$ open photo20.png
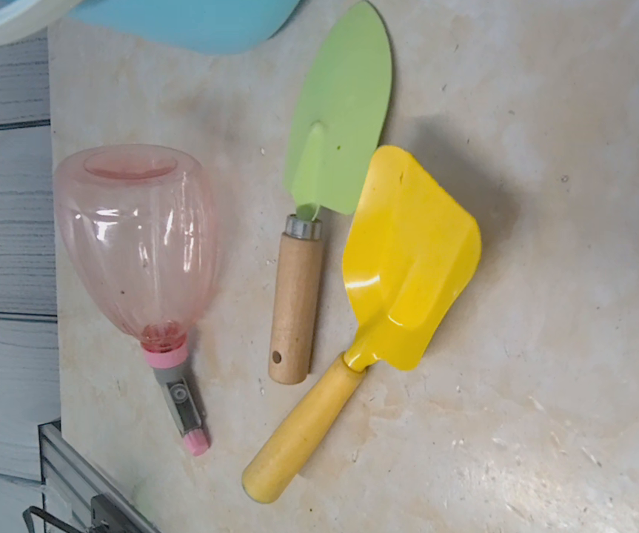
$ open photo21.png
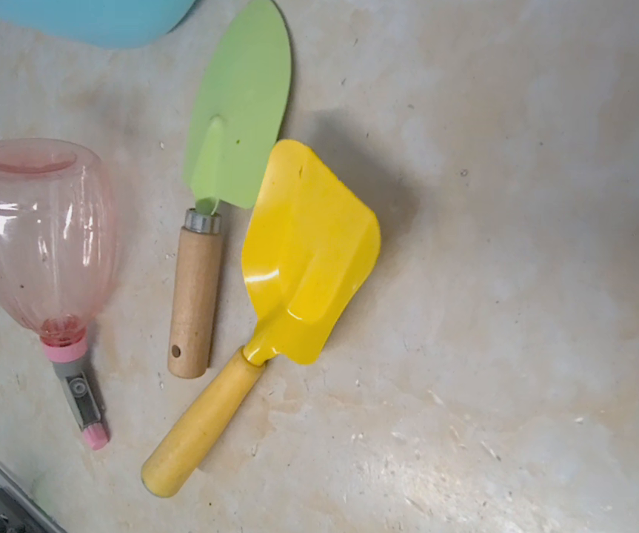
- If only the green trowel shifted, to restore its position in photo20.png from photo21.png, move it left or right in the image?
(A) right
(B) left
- A
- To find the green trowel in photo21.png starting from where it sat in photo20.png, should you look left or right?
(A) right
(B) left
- B
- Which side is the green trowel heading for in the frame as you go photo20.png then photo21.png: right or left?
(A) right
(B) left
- B
